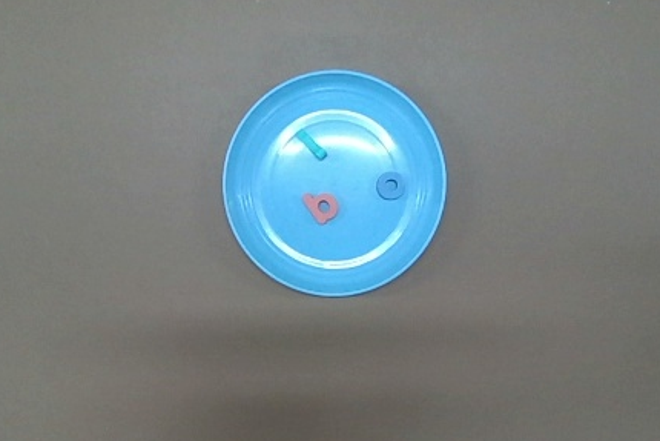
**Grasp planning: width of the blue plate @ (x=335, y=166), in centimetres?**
19.6cm.

